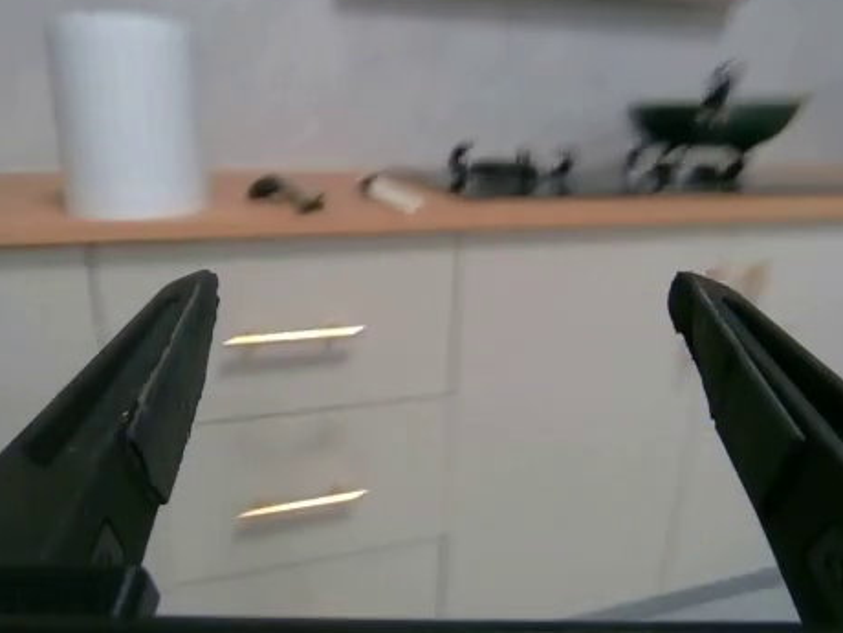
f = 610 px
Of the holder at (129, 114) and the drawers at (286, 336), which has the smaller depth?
That would be the holder.
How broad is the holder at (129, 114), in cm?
The holder at (129, 114): about 13.0 centimetres.
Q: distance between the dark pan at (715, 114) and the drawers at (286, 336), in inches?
My estimate is 26.3 inches.
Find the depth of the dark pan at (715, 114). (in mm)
851 millimetres from the camera.
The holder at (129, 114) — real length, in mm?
Around 190 millimetres long.
